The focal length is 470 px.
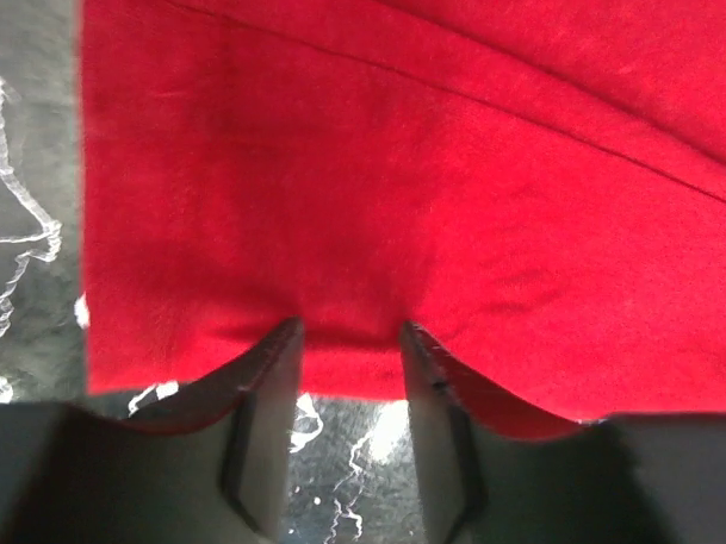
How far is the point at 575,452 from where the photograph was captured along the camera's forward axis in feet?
0.14

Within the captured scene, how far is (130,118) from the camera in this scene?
0.11 metres

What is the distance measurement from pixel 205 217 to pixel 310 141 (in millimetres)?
35

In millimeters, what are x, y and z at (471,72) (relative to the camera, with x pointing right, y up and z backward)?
(26, 49, -113)

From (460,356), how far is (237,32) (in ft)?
0.38

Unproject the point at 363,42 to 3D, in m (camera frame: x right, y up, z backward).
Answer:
(0.000, 0.053, -0.106)

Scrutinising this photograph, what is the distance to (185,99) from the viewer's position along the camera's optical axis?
107 millimetres

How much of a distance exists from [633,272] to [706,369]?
0.07 metres

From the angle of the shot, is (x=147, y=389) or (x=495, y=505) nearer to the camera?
(x=495, y=505)

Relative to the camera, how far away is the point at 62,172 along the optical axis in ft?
0.39

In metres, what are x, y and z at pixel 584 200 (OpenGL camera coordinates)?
(0.064, 0.021, -0.135)

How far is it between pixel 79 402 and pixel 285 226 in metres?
0.11

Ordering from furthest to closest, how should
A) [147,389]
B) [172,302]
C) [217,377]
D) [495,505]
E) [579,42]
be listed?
1. [147,389]
2. [172,302]
3. [579,42]
4. [217,377]
5. [495,505]

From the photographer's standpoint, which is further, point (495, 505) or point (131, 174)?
point (131, 174)

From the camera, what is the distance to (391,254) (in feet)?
0.44

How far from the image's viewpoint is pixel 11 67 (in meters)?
0.10

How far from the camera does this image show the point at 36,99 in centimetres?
10.7

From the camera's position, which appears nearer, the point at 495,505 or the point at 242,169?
the point at 495,505

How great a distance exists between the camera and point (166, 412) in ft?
0.24

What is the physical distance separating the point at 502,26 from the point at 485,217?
0.05 meters

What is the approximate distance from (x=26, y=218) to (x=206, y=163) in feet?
0.18

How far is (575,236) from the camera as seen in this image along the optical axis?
0.14 m

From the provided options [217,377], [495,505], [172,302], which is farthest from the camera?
[172,302]
